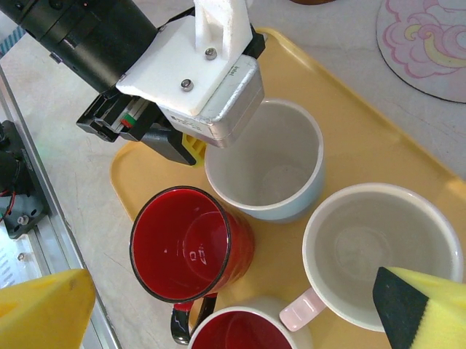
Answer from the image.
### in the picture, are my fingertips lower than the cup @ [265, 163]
Yes.

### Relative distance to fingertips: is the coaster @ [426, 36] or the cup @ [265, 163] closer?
The cup.

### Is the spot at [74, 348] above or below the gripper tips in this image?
Below.

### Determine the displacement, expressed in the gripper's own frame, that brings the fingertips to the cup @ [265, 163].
Right: 0.032 m, down: 0.039 m, forward: 0.185 m.

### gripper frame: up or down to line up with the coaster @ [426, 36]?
Up.

